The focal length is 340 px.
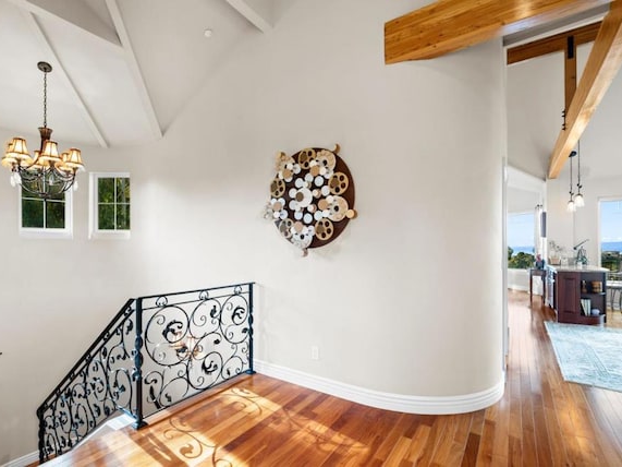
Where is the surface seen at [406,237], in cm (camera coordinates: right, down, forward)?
(82, 3, 298)

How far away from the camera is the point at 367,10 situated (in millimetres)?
3170

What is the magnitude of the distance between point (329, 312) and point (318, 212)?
0.98m

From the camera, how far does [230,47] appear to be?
164 inches

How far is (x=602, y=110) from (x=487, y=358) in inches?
229

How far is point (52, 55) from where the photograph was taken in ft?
12.1

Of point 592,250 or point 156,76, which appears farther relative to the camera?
point 592,250

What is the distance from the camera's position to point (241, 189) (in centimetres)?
400

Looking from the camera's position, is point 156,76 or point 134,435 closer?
point 134,435

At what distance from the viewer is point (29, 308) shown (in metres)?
4.74

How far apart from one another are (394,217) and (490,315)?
1.25 metres

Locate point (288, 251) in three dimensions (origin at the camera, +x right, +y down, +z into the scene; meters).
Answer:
(-0.25, 0.19, 3.57)

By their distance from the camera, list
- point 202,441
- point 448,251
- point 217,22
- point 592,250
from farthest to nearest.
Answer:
point 592,250 → point 217,22 → point 448,251 → point 202,441

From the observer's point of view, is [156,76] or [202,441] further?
[156,76]

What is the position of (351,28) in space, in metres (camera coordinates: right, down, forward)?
(0.38, -1.95, 3.25)

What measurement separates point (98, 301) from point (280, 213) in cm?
375

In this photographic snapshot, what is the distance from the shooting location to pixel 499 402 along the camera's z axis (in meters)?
3.10

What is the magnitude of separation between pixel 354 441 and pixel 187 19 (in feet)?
14.8

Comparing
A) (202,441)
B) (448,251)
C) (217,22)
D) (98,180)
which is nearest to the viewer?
(202,441)

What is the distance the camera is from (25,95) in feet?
13.9

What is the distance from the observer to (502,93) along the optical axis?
11.1 feet

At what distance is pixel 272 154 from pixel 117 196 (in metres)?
3.34

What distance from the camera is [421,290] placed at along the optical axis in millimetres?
2946
